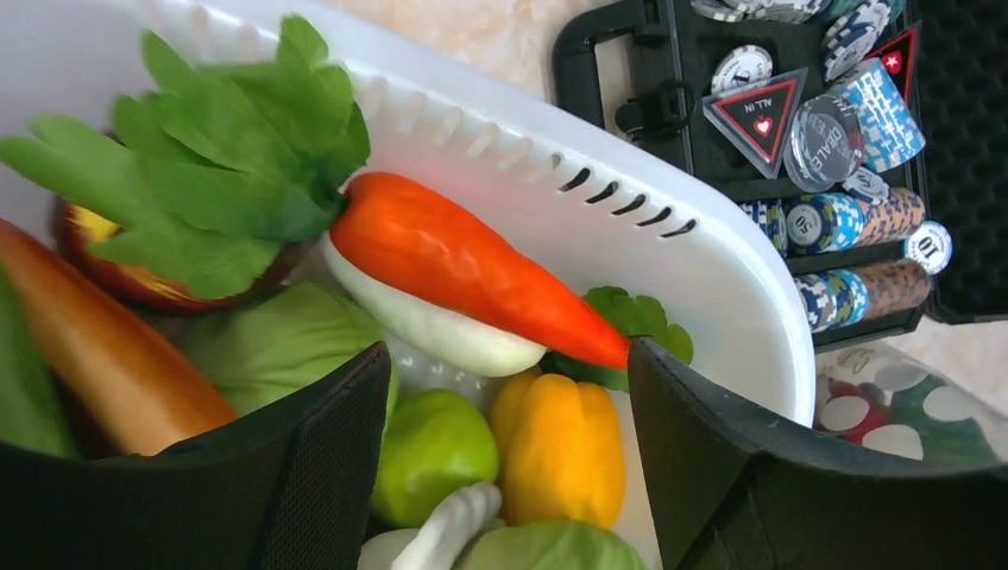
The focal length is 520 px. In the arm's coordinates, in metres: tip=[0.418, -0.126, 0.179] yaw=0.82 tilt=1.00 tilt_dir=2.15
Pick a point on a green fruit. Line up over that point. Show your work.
Green fruit: pixel (439, 445)
Spot straight below the gripper: (435, 342)
Gap right in the picture ≈ 0.000 m
Gap up in the picture ≈ -0.047 m
Picture right, in the arm's axes = (cos(yaw), sin(yaw)) = (cos(0.82), sin(0.82)) = (0.682, 0.731)
Picture up, in the arm's axes = (-sin(yaw), cos(yaw)) = (-0.731, 0.682)
Move = gap right * picture right + gap up * picture up = 0.000 * (0.682, 0.731) + (-0.047) * (-0.731, 0.682) = (0.034, -0.032) m
Goal = tip + move = (0.418, -0.126) + (0.034, -0.032) = (0.452, -0.158) m
Distance to move = sqrt(0.034^2 + (-0.032)^2) = 0.047 m
Lined up before the move (within 0.02 m)? 0.047 >= 0.02, so no
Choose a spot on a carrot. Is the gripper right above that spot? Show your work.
Carrot: pixel (152, 400)
Spot straight below the gripper: (435, 342)
Gap right in the picture ≈ -0.100 m
Gap up in the picture ≈ -0.015 m
Picture right, in the arm's axes = (cos(yaw), sin(yaw)) = (cos(0.82), sin(0.82)) = (0.682, 0.731)
Picture up, in the arm's axes = (-sin(yaw), cos(yaw)) = (-0.731, 0.682)
Move = gap right * picture right + gap up * picture up = -0.100 * (0.682, 0.731) + (-0.015) * (-0.731, 0.682) = (-0.057, -0.083) m
Goal = tip + move = (0.418, -0.126) + (-0.057, -0.083) = (0.361, -0.209) m
Distance to move = sqrt((-0.057)^2 + (-0.083)^2) = 0.101 m
Lined up (within 0.02 m)? 0.101 >= 0.02, so no
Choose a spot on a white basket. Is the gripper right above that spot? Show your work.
White basket: pixel (467, 135)
Spot straight below the gripper: (435, 342)
Gap right in the picture ≈ -0.010 m (as if seen from straight overhead; perspective puts the point's pixel right of the landing spot)
Gap up in the picture ≈ 0.069 m
Picture right, in the arm's axes = (cos(yaw), sin(yaw)) = (cos(0.82), sin(0.82)) = (0.682, 0.731)
Picture up, in the arm's axes = (-sin(yaw), cos(yaw)) = (-0.731, 0.682)
Move = gap right * picture right + gap up * picture up = -0.010 * (0.682, 0.731) + 0.069 * (-0.731, 0.682) = (-0.057, 0.040) m
Goal = tip + move = (0.418, -0.126) + (-0.057, 0.040) = (0.361, -0.086) m
Distance to move = sqrt((-0.057)^2 + 0.040^2) = 0.070 m
Lined up (within 0.02 m)? 0.070 >= 0.02, so no
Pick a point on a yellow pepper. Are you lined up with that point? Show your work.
Yellow pepper: pixel (554, 416)
Spot straight below the gripper: (435, 342)
Gap right in the picture ≈ 0.060 m
Gap up in the picture ≈ -0.037 m
Picture right, in the arm's axes = (cos(yaw), sin(yaw)) = (cos(0.82), sin(0.82)) = (0.682, 0.731)
Picture up, in the arm's axes = (-sin(yaw), cos(yaw)) = (-0.731, 0.682)
Move = gap right * picture right + gap up * picture up = 0.060 * (0.682, 0.731) + (-0.037) * (-0.731, 0.682) = (0.068, 0.019) m
Goal = tip + move = (0.418, -0.126) + (0.068, 0.019) = (0.486, -0.107) m
Distance to move = sqrt(0.068^2 + 0.019^2) = 0.071 m
Lined up (within 0.02 m)? 0.071 >= 0.02, so no
